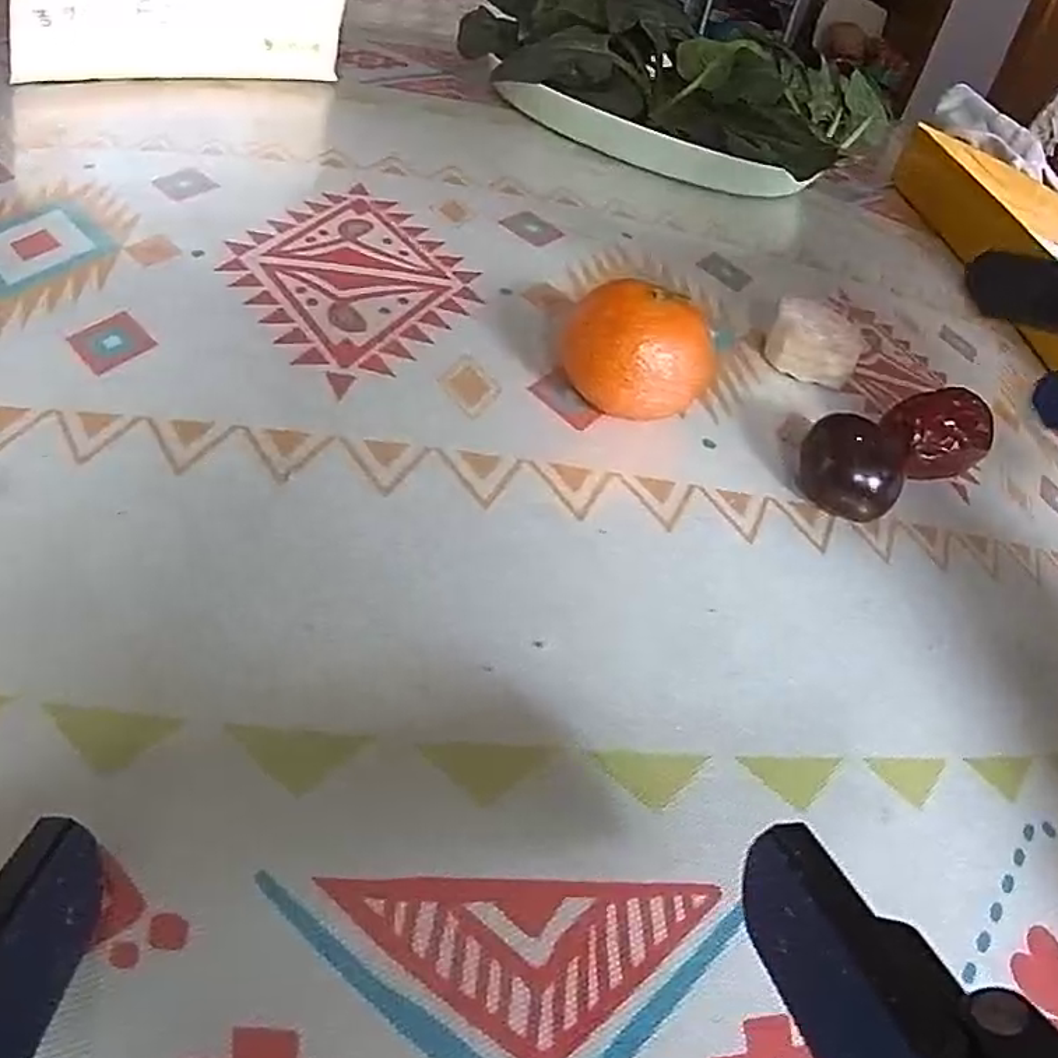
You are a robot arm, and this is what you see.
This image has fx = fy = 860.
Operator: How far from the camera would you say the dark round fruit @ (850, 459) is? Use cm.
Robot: 18.7 cm
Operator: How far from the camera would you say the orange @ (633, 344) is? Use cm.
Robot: 18.6 cm
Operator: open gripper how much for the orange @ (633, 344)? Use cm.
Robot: 3.5 cm
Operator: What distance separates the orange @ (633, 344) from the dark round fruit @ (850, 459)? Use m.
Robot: 0.060 m
